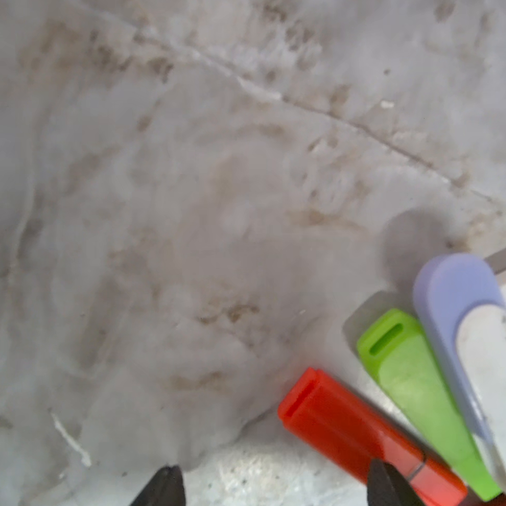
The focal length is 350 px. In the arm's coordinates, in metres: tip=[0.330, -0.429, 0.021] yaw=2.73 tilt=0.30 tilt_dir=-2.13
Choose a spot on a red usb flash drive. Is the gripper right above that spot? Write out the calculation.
Red usb flash drive: at (322, 411)
Where the gripper would land: (277, 477)
Offset right in the picture ≈ 0.012 m
Offset up in the picture ≈ 0.020 m
Picture right, in the arm's axes = (cos(yaw), sin(yaw)) = (cos(2.73), sin(2.73)) = (-0.916, 0.400)
Picture up, in the arm's axes = (-sin(yaw), cos(yaw)) = (-0.400, -0.916)
Move = offset right × picture right + offset up × picture up = 0.012 × (-0.916, 0.400) + 0.020 × (-0.400, -0.916) = (-0.019, -0.014) m
Target = tip + move = (0.330, -0.429) + (-0.019, -0.014) = (0.311, -0.443) m
Length of the move = √((-0.019)² + (-0.014)²) = 0.024 m
Lined up (within 0.02 m)? 0.024 ≥ 0.02, so no
